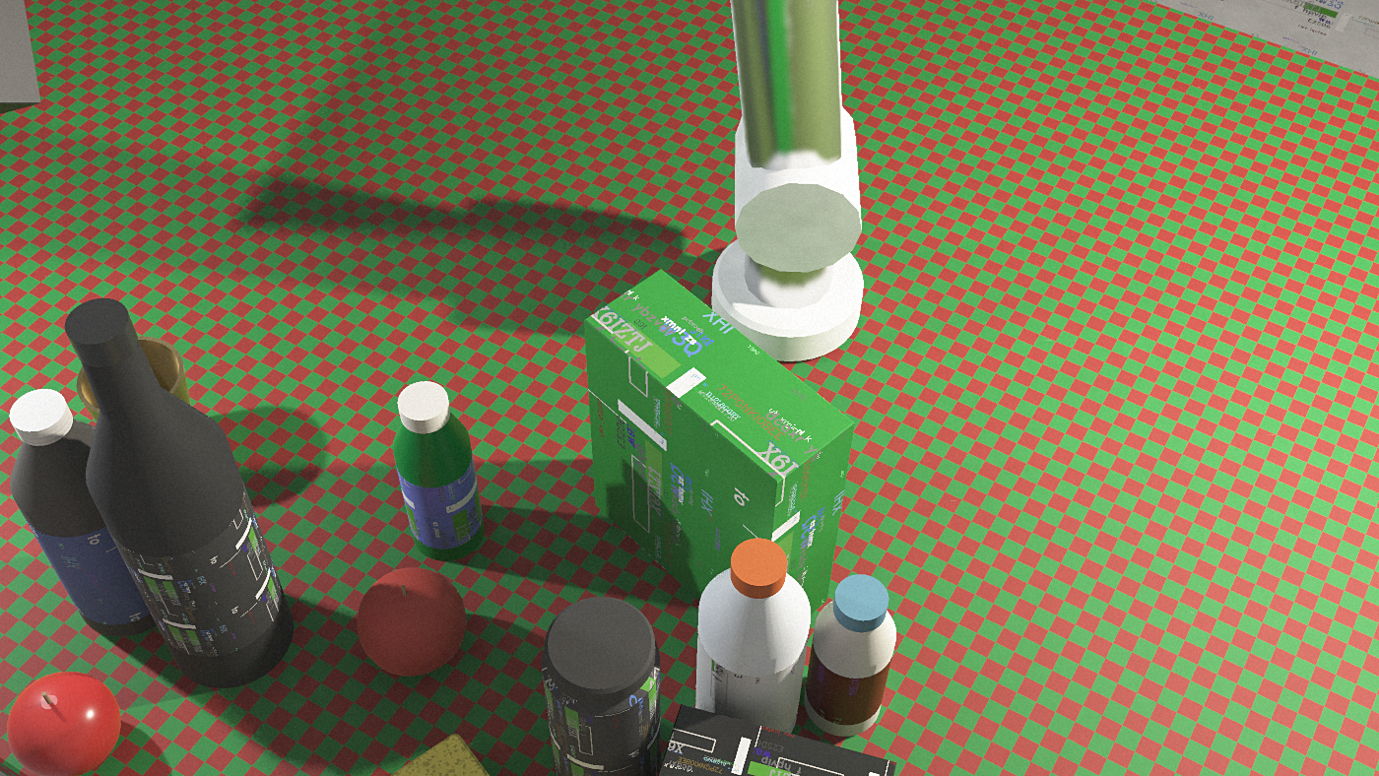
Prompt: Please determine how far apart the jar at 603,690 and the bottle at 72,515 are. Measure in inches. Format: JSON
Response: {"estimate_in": 12.8}

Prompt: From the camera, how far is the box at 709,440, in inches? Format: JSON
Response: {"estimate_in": 33.7}

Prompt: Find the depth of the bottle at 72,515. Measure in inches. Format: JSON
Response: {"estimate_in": 34.3}

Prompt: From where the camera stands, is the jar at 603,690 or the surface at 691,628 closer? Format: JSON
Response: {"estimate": "jar at 603,690"}

